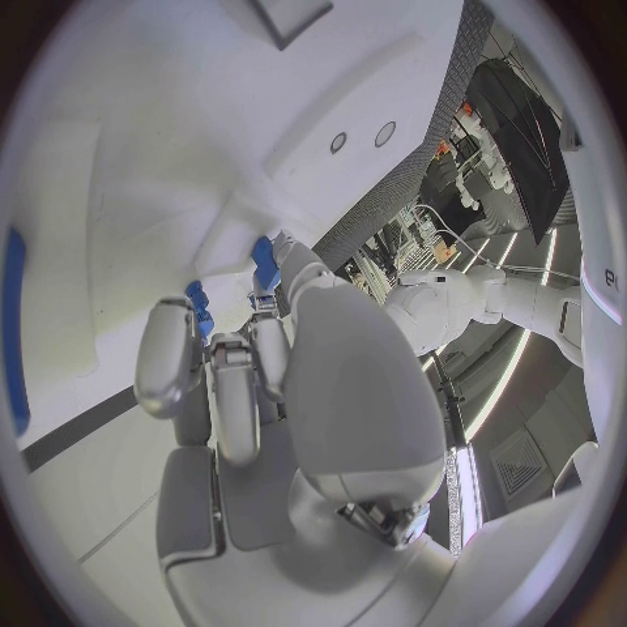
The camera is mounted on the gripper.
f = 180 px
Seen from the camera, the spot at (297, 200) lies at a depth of 4.8in.
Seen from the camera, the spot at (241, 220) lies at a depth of 4.1in.
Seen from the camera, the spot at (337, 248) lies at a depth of 15.2in.
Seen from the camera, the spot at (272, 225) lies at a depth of 5.2in.
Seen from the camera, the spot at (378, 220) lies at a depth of 16.1in.
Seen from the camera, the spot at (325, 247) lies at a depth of 12.5in.
